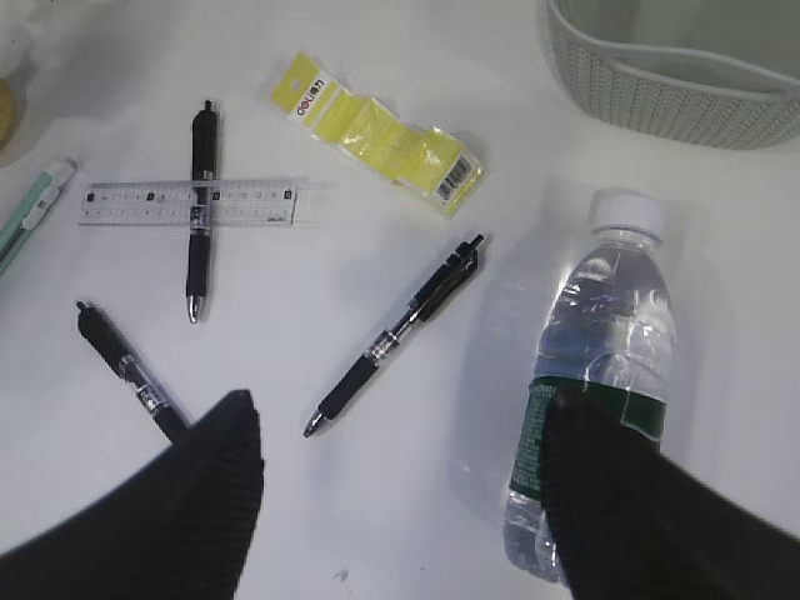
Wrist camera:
right of the claw: the basket at (663, 94)?
[a] No
[b] Yes
Answer: [b]
What lateral correction lines the TCP up with the ruler at (189, 204)?
[a] left: 12.5 centimeters
[b] right: 12.5 centimeters
Answer: [a]
So how far away from us is the basket at (663, 94) in this picture?
[a] 61.5 centimeters
[b] 28.3 centimeters
Answer: [b]
How far forward, along the gripper's axis, is the ruler at (189, 204) from the tips of the jaws?
[a] 27.4 centimeters
[b] 16.2 centimeters
Answer: [a]
